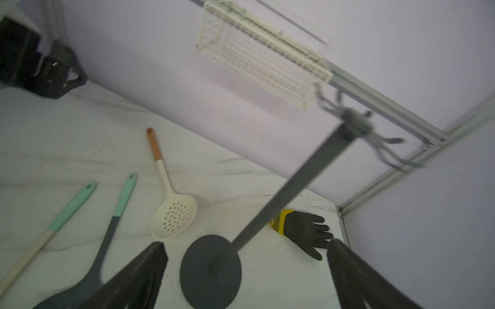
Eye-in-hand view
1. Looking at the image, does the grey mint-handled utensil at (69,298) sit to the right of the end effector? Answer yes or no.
No.
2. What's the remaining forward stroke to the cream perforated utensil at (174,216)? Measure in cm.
Around 24.8 cm.
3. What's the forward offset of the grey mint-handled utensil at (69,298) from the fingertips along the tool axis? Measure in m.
Around 0.085 m.
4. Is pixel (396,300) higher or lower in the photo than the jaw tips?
Lower.
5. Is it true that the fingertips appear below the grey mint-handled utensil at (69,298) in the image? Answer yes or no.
No.
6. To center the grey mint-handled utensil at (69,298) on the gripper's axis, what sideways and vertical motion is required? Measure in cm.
Left: 28.2 cm, down: 23.5 cm.
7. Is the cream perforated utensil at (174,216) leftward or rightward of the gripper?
Left.
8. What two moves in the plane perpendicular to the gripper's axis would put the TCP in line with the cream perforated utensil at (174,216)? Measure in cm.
Left: 17.4 cm, down: 23.4 cm.
